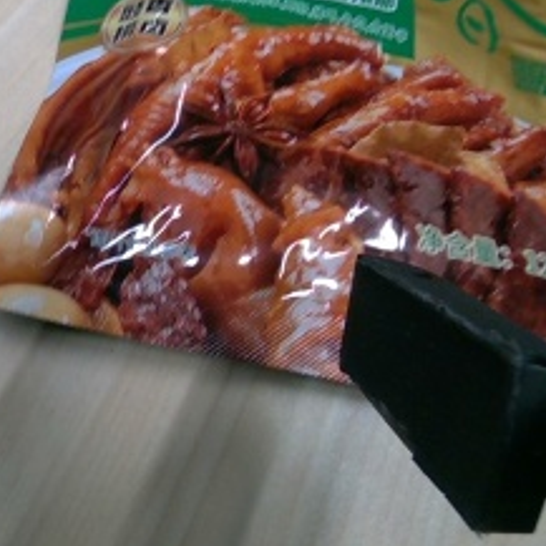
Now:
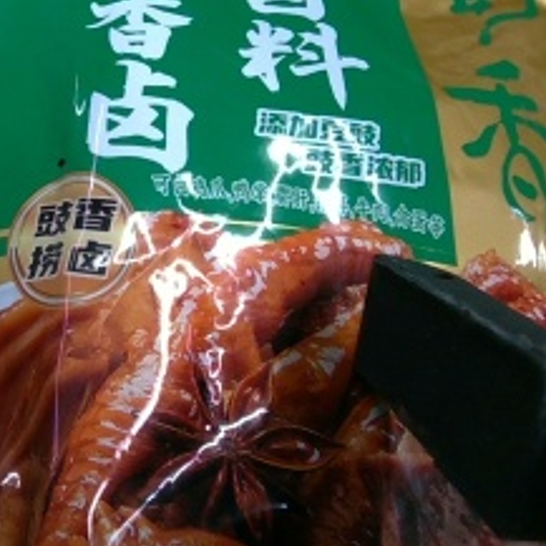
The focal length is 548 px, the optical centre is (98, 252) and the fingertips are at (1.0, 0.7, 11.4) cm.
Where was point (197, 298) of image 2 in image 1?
[223, 50]
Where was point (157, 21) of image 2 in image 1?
out of view
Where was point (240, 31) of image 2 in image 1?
out of view
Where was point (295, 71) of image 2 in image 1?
out of view
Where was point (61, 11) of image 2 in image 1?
out of view
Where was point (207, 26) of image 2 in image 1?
out of view
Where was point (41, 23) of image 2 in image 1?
out of view
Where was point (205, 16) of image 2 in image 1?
out of view
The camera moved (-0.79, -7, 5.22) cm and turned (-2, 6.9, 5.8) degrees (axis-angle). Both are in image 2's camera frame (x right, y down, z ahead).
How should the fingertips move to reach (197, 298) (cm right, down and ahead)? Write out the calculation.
Match in image 1: (223, 50)
Lens distortion: small
Corrected for the turn = (223, 50) rotated by (2, -6.9, -5.8) degrees = (135, 24)
Parallax in y = 24 − 298 = -274 px
Pixels from centre = 24 − 252 = -228 px
Depth = (focal length × move down − pixels from centre × move ahead) ÷ parallax = (548 × (-7) − (-228) × 5.22) ÷ (-274) = (-3836 − (-1190.16)) ÷ (-274) = -2645.84 ÷ (-274) = 9.7 cm
Right of the camera = (x − centre x) × depth ÷ focal length = (197 − 98) × 9.7 ÷ 548 = 1.8 cm
Down from the camera = (y − centre y) × depth ÷ focal length = (298 − 252) × 9.7 ÷ 548 = 0.8 cm
From the fingertips = (right, down, depth) − fingertips = (1.8, 0.8, 9.7) − (1.0, 0.7, 11.4) = (0.8, 0.1, -1.7) cm
Between the fingers? yes
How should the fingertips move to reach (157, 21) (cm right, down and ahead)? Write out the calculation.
Match in image 1: out of view, so can't triangulate
Depth ≈ 12.7 cm
Right of the camera = (x − centre x) × depth ÷ focal length = (157 − 98) × 12.7 ÷ 548 = 1.4 cm
Down from the camera = (y − centre y) × depth ÷ focal length = (21 − 252) × 12.7 ÷ 548 = -5.4 cm
From the fingertips = (right, down, depth) − fingertips = (1.4, -5.4, 12.7) − (1.0, 0.7, 11.4) = (0.4, -6.1, 1.3) cm
Between the fingers? no
